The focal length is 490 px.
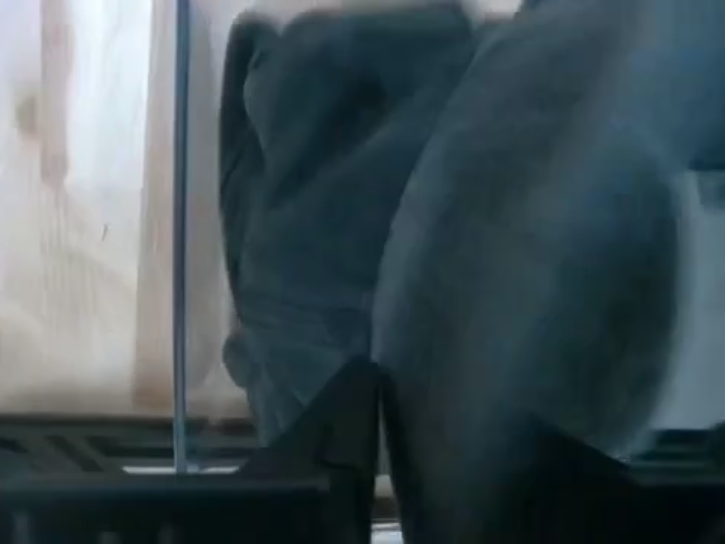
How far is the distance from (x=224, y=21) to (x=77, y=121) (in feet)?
0.292

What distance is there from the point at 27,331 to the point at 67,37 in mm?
154

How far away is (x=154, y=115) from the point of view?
0.247 meters

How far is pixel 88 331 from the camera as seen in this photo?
0.871 feet

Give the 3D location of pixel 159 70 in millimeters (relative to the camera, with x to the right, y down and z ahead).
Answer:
(-103, -102, 243)

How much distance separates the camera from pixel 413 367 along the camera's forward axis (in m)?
0.092

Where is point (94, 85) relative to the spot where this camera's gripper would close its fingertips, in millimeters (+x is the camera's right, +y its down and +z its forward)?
(-140, -113, 128)

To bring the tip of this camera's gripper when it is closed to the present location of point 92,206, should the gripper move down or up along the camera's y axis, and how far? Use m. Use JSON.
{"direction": "up", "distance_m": 0.055}

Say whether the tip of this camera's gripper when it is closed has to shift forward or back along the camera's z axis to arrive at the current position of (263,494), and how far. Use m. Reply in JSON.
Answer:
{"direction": "back", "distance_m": 0.075}

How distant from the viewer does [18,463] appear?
0.823 feet

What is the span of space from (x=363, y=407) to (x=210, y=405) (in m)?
0.240

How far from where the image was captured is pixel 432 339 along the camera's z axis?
3.59 inches

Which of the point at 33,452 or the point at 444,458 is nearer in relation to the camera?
the point at 444,458

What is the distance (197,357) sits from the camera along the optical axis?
28.2 cm

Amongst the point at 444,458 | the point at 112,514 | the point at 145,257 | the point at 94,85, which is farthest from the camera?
the point at 145,257

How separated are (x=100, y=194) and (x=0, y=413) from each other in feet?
0.455

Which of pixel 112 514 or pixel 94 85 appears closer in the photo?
pixel 112 514

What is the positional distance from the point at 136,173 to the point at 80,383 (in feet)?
0.408

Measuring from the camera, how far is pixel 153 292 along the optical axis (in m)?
0.269

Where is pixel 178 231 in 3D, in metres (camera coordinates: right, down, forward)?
(-0.101, -0.022, 0.264)

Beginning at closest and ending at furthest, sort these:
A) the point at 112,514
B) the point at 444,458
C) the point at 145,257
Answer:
the point at 112,514 → the point at 444,458 → the point at 145,257

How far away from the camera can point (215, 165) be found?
0.843 ft

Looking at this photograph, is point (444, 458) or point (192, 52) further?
point (192, 52)

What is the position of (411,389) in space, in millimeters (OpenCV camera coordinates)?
(9, 22, 90)

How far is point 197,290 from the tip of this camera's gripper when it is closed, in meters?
0.192

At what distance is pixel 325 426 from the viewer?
6.9 cm
